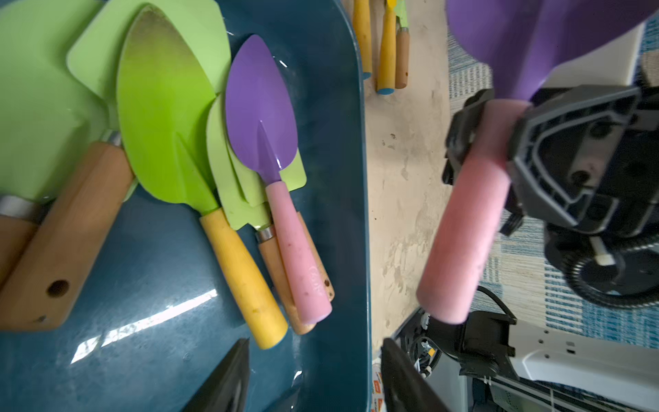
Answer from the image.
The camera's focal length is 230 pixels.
**If a laser pointer's dot moved from the pink handle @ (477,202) to the purple shovel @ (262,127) on a screen displaying this picture, would it travel right or left?**
left

**Applying a synthetic depth-of-field filter focused right near the lens, which would lose less detail, the purple shovel or the pink handle?**
the pink handle

**Reading the image line by line, starting at the top like a page of text, which of the purple shovel or the pink handle comes earlier?**
the purple shovel

**Would the pink handle have to shift right in the image to move horizontally toward the purple shovel?**
no

